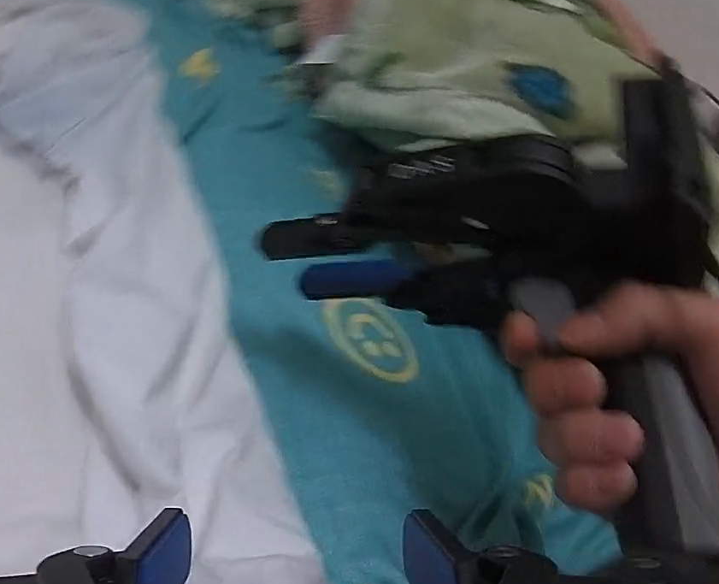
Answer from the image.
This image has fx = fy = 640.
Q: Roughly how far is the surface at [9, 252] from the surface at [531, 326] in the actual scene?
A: 25.4 centimeters
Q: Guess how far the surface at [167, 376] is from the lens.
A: 28.4 centimeters
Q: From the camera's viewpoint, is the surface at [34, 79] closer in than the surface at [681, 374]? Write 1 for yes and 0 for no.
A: 0
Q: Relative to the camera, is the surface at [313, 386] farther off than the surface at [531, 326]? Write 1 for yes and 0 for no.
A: 1
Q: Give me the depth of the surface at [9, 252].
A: 29.5 centimeters
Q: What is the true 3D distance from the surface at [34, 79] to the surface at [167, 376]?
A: 24.5 centimeters
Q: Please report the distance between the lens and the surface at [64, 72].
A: 40.1 centimeters
